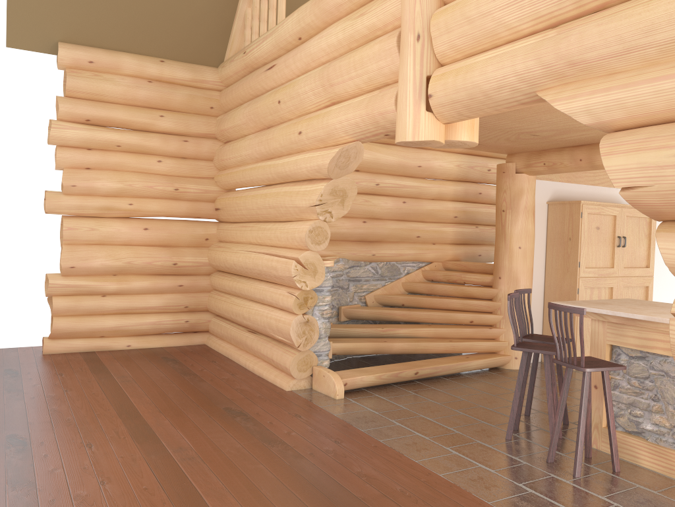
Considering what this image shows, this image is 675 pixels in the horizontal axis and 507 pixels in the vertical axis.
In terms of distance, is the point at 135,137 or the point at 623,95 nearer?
the point at 623,95

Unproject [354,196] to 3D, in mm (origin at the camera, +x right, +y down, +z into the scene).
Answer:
(197, -644, 6603)

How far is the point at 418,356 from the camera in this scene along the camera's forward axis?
8.91m

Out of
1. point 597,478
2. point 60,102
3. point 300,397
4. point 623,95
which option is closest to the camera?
point 623,95

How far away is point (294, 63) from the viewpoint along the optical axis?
22.6 ft

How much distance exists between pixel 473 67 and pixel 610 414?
115 inches

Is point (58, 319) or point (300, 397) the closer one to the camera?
point (300, 397)

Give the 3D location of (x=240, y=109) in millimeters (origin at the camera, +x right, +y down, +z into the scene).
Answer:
(-1368, -2030, 8279)

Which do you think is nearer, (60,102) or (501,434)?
(501,434)

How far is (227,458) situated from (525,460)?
2.45m

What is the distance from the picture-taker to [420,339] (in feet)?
26.2

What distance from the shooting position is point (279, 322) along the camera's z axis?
6945 millimetres

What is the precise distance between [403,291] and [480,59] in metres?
5.30

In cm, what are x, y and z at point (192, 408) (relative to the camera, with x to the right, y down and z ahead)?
(-148, 158, 598)

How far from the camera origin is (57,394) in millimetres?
6325

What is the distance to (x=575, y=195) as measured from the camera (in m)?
9.06

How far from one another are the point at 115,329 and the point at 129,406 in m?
2.98

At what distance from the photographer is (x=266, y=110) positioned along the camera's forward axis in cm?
747

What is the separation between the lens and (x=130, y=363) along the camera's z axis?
788 centimetres

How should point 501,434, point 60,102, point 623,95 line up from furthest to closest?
point 60,102 > point 501,434 > point 623,95

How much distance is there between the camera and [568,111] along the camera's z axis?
3515 millimetres

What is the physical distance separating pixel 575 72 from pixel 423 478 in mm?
3027

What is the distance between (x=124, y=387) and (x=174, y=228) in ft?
10.0
